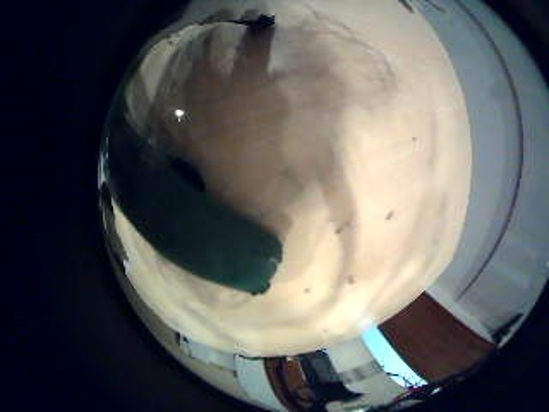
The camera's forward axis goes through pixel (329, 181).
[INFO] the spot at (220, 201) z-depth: 5.0 cm
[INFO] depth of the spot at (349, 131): 6.4 cm
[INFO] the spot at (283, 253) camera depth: 6.5 cm
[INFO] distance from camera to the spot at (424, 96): 7.8 cm
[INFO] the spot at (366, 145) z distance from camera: 6.8 cm
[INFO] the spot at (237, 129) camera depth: 4.7 cm
